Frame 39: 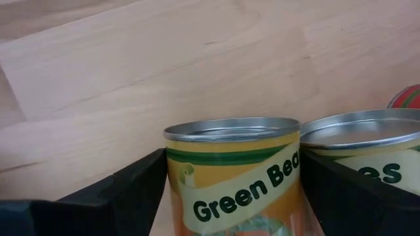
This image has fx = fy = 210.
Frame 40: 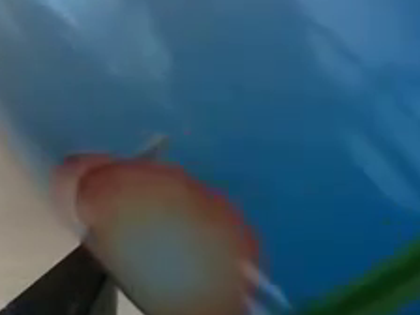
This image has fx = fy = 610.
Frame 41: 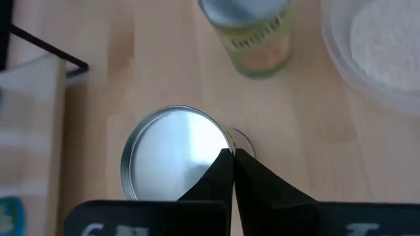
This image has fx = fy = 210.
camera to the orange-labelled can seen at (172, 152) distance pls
It's roughly 5.0 inches from the lens.
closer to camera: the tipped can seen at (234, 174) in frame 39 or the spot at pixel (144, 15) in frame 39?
the tipped can seen at (234, 174) in frame 39
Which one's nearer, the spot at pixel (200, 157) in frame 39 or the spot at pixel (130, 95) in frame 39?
Looks like the spot at pixel (200, 157) in frame 39.
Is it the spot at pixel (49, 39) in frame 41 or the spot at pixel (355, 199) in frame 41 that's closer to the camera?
The spot at pixel (355, 199) in frame 41, by the look of it.
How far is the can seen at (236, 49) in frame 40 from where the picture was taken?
About 2.2 inches.
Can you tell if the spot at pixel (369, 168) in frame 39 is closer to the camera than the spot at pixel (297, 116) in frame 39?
yes
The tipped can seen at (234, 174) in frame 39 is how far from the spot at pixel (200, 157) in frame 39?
Approximately 0.5 inches.
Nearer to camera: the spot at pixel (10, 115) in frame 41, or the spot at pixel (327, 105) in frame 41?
The spot at pixel (327, 105) in frame 41 is closer.
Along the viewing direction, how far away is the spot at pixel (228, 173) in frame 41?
Estimated at 3.0 inches.
